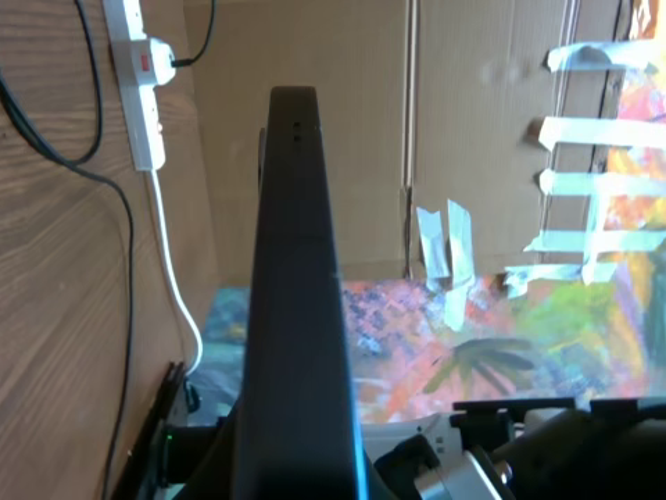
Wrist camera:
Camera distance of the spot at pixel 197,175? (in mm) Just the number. 875
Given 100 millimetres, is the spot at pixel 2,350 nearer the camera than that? No
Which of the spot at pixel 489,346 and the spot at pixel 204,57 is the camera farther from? spot at pixel 489,346
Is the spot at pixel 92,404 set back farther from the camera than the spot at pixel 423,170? No
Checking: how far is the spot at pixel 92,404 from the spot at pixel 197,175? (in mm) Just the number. 558
